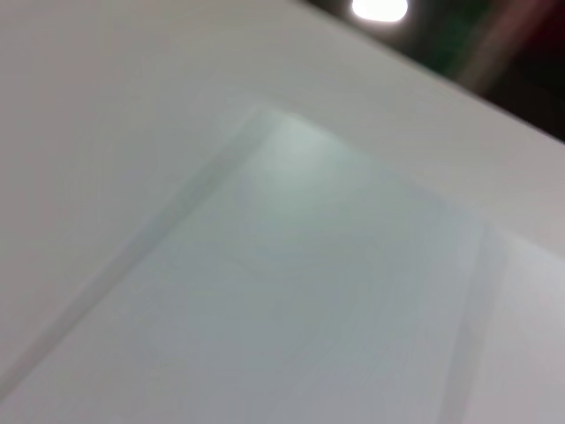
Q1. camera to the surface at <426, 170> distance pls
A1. About 64.6 cm

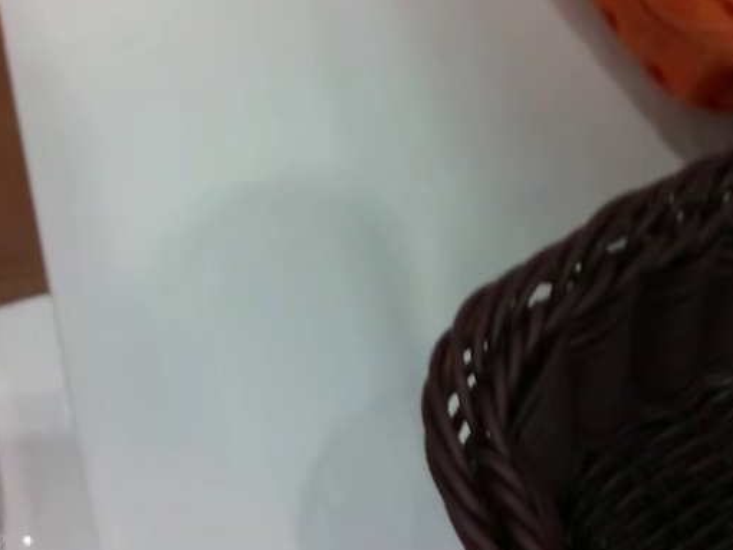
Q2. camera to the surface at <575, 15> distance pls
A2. About 29.9 cm

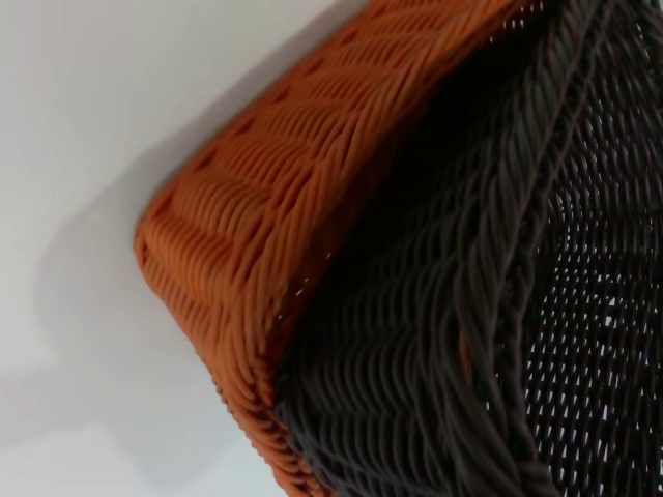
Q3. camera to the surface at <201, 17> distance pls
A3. About 23.7 cm

